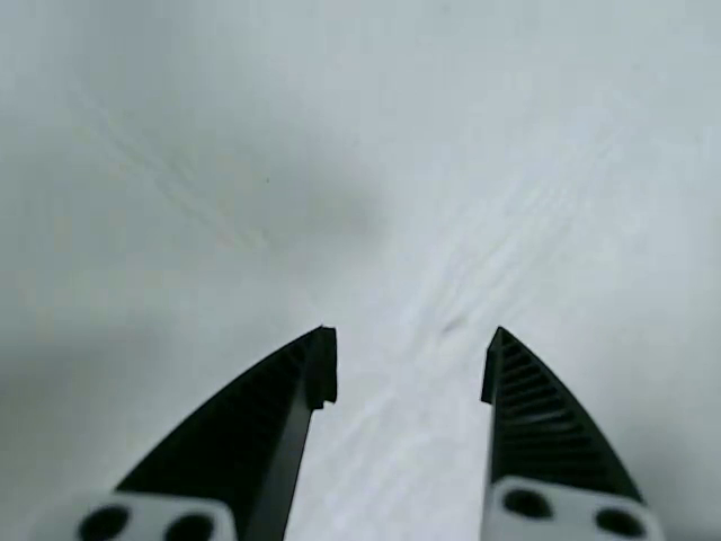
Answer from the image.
Query: Is it pixel (87, 377) or pixel (381, 87) that's closer to the camera?
Result: pixel (87, 377)
Query: From pixel (288, 294), how far is the bare worktop at pixel (338, 170)?
Result: about 0.045m
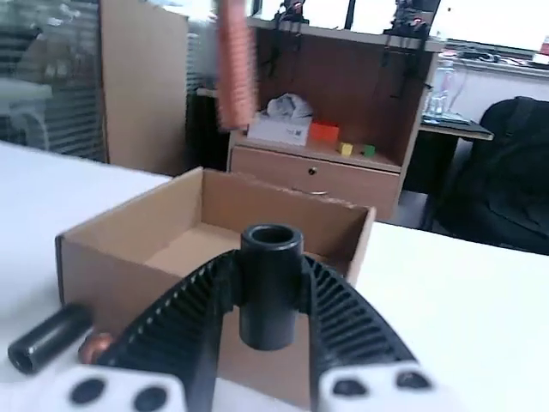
Query: Is it pixel (423, 201) or the black sleeve at pixel (272, 258) that's closer to the camera?
Result: the black sleeve at pixel (272, 258)
Query: From the cardboard box at pixel (112, 258), how far is the black sleeve at pixel (272, 258)?
Result: about 0.108m
